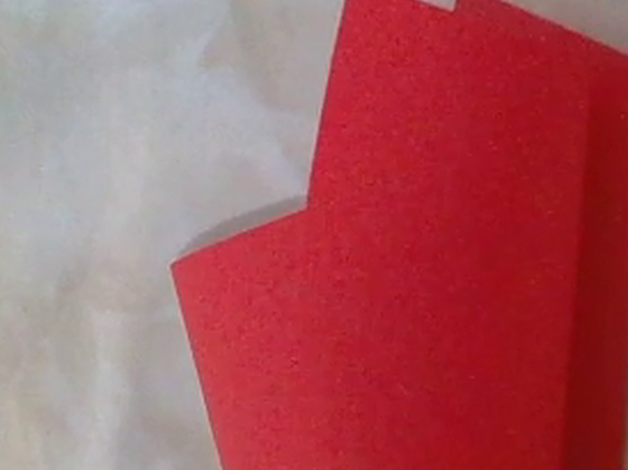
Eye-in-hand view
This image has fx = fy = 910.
- If you stretched a string from the spot at pixel (555, 290) straight to the spot at pixel (322, 154), how long would it be? Roughly is fine. Reply in plain English.
- 33 mm or so.
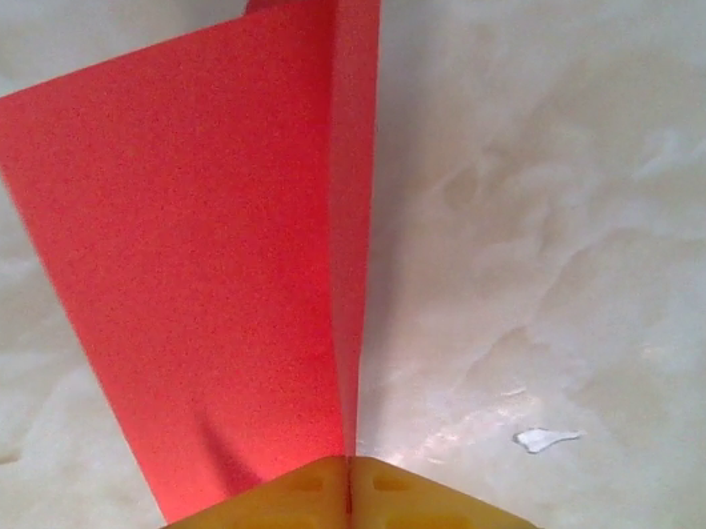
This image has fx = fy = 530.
- If you stretched a string from the spot at pixel (614, 193) straight to the spot at pixel (208, 416), how long would it be? Roughly is fine. Reply in plain English.
- 103 mm or so.
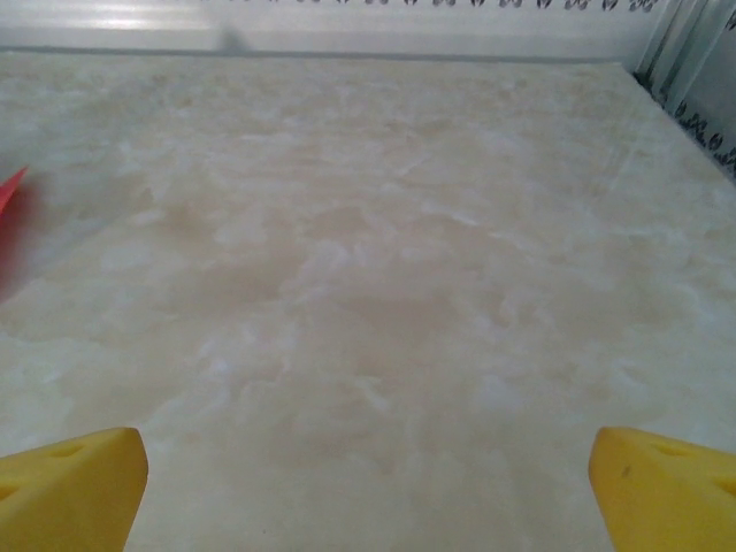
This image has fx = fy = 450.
- If you stretched a string from the spot at pixel (713, 304) straight to the spot at pixel (175, 267), how long would it be? Roughly is fine. Reply in plain English.
- 266 mm or so.
